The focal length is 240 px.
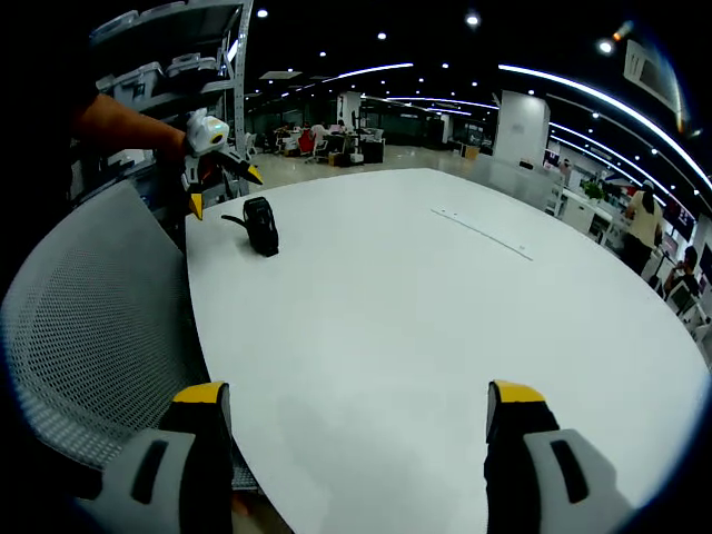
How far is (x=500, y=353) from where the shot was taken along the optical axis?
0.767 ft

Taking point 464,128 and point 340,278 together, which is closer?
point 340,278

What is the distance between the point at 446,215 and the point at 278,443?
1.945 feet

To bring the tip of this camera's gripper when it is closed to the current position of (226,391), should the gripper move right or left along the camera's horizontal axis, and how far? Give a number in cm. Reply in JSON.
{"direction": "left", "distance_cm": 7.3}

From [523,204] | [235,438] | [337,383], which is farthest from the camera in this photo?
[523,204]

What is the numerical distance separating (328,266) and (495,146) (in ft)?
20.889

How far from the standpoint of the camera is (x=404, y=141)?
5.673m

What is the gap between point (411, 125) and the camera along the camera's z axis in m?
5.484

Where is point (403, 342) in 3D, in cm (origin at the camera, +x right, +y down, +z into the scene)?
(4.8, 7.4, 25.0)

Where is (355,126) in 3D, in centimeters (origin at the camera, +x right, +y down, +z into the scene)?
(-11.6, -369.1, 499.4)

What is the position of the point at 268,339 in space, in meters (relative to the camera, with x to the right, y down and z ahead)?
(-0.102, 0.072, 0.241)

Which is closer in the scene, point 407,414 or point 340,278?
point 407,414

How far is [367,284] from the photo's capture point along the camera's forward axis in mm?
331

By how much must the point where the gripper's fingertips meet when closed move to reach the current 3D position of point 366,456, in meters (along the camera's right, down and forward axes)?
(0.001, 0.085, 0.024)

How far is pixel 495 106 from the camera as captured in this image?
166.61 inches

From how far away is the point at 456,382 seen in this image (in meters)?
0.207

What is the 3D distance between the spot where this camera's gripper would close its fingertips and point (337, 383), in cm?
9.5

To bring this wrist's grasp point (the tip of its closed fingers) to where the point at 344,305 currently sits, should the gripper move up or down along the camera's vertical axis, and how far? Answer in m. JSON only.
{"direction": "up", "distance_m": 0.024}

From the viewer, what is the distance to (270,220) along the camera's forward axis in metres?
0.370

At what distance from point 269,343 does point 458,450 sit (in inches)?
8.64

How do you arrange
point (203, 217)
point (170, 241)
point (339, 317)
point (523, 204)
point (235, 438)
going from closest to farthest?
point (235, 438)
point (339, 317)
point (170, 241)
point (203, 217)
point (523, 204)

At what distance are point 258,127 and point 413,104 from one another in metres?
4.372

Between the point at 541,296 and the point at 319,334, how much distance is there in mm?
366

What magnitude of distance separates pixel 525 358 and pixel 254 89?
24.608ft

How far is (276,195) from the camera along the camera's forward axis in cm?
65.7

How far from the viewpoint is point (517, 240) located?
1.612 ft

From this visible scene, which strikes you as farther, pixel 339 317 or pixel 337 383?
pixel 339 317
